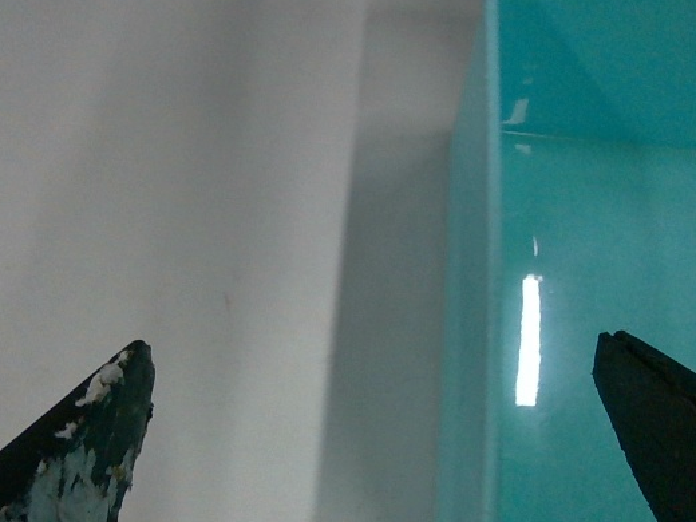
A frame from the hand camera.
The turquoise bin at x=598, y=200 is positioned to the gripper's right.
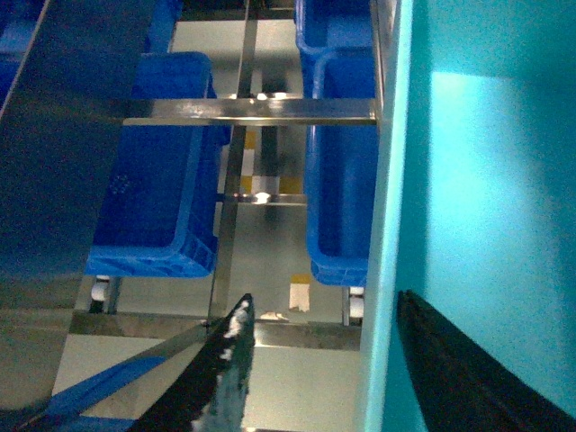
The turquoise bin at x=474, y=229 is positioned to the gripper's right.
